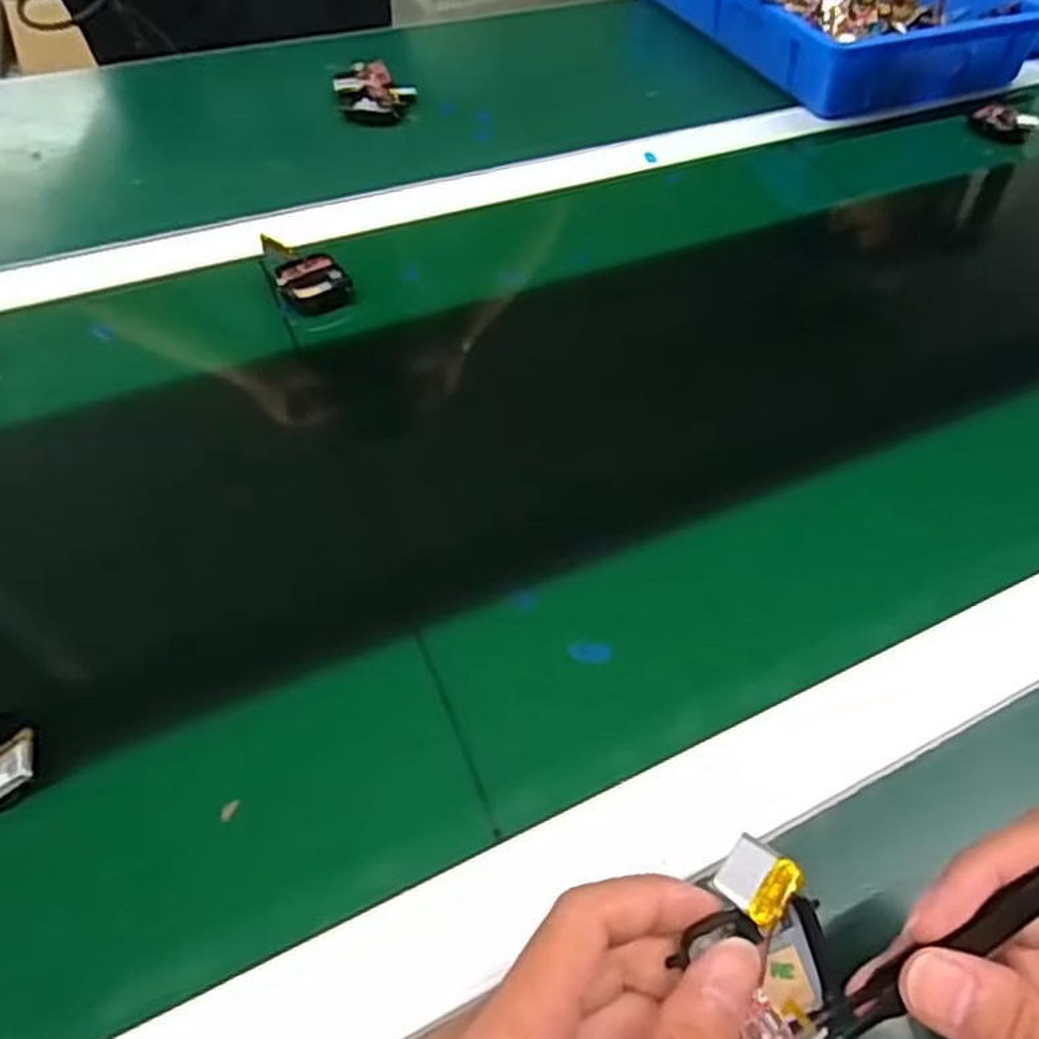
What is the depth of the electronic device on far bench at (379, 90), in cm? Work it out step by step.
Edges: (333, 93), (417, 93)
Physical span ≈ 6.9 cm
Apparent span = 417 − 333 = 84 px
Focal length ≈ 790 px
Depth = focal length × physical span ÷ apparent span = 790 × 6.9 ÷ 84 = 64.9 cm
